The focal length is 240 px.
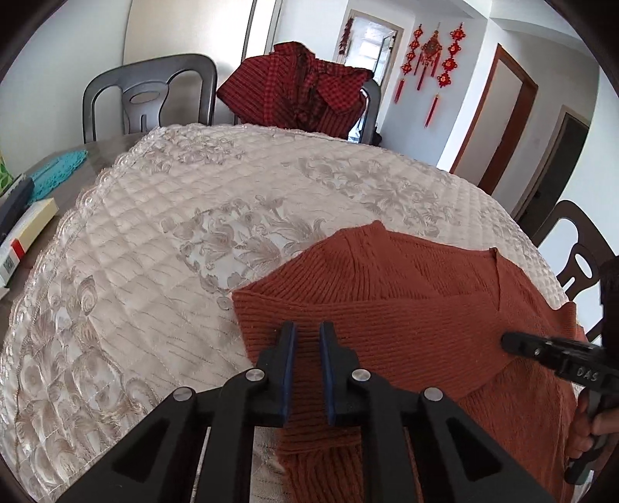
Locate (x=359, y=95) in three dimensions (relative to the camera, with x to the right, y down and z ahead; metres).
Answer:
(0.152, -0.477, 0.531)

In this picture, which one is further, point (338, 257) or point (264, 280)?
point (338, 257)

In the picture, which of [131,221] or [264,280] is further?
[131,221]

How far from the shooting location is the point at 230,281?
0.500 ft

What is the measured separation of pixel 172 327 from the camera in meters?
0.121

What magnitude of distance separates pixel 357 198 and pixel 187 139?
0.283 m

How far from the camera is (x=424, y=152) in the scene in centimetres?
194.3

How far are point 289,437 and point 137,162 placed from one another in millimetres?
346

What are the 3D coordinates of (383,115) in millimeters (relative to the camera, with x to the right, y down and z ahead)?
(1012, -1961, 2542)

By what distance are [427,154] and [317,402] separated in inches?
95.97

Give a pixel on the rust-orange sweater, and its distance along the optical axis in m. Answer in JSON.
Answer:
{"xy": [406, 309], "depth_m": 0.148}

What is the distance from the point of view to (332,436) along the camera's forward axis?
91 mm

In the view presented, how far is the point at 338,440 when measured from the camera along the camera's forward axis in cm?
9.0

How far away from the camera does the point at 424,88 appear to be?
171.1cm

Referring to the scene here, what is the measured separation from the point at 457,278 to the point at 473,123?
2224 mm

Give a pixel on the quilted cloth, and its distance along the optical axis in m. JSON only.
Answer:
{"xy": [154, 252], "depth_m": 0.154}

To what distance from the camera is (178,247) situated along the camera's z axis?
6.39 inches

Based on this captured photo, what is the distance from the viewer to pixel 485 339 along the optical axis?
14.3 cm

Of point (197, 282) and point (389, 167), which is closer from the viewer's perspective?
point (197, 282)
